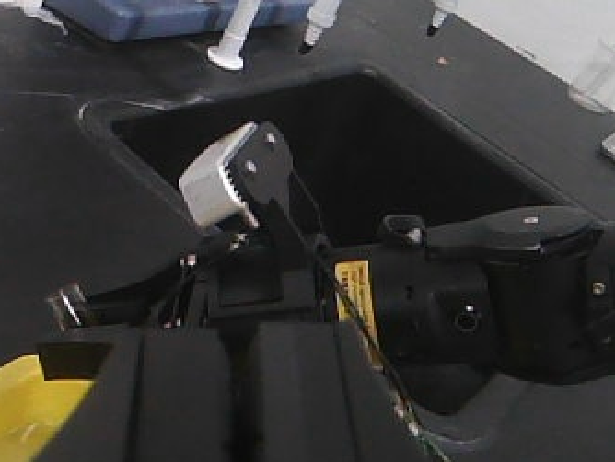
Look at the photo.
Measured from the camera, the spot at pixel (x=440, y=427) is 681 millimeters away.
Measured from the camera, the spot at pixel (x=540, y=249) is 400 millimeters away.
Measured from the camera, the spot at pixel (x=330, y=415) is 106 millimeters away.
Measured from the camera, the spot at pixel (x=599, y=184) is 1189 millimeters away.
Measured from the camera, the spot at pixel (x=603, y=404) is 796 millimeters away.
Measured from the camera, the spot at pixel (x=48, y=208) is 682 millimeters away.
